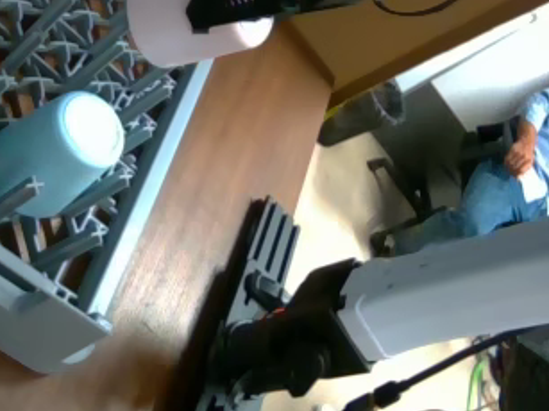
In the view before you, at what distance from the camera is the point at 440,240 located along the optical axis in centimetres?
250.9

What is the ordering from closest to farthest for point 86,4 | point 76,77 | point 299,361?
point 299,361 → point 76,77 → point 86,4

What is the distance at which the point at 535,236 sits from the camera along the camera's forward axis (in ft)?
1.22

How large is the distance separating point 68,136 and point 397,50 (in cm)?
63.7

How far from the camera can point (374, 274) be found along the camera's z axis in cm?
44.7

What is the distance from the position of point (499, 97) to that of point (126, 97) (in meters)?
2.44

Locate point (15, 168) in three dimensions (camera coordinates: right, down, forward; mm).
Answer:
(-179, -25, 386)

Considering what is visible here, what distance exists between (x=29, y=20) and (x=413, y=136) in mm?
2527

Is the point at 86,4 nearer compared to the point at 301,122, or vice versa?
the point at 86,4

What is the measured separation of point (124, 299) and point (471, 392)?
242.4 cm

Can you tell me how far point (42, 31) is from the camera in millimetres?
480

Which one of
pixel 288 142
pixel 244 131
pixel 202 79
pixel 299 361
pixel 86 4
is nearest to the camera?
pixel 299 361

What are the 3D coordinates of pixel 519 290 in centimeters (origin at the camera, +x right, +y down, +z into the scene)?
(14.9, 5.1, 37.2)

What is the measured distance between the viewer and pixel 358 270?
1.516 feet

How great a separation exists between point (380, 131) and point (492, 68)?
580 millimetres

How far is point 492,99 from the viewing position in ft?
8.82

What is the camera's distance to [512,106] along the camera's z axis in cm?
267.6

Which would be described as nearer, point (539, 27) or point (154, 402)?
point (154, 402)

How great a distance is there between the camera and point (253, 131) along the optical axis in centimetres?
72.1

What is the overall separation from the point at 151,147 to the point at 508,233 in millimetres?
325

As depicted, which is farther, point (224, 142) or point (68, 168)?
point (224, 142)

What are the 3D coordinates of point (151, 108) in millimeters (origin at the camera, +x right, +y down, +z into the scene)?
(-122, -96, 562)

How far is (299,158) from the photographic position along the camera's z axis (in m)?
0.78
